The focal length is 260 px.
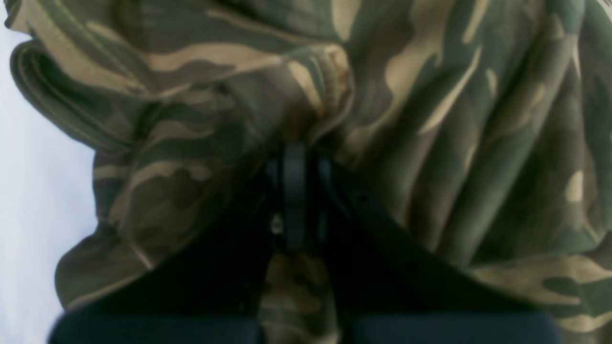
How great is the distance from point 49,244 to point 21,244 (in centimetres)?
2.4

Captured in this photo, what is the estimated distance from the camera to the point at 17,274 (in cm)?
17.4

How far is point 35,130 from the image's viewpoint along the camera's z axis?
181 millimetres

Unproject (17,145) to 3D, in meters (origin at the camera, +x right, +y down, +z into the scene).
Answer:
(-0.205, -0.019, 0.183)

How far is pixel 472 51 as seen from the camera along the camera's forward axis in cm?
11.8

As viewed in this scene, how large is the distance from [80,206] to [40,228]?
0.113 ft

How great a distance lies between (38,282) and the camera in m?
0.17

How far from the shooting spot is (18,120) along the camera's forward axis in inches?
7.26

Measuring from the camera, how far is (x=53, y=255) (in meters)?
0.17

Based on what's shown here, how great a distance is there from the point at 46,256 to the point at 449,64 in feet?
0.87

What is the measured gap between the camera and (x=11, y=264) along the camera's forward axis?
0.17 m

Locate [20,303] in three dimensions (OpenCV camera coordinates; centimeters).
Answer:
(-19.2, 8.8, 17.2)

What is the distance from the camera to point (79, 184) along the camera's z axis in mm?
171
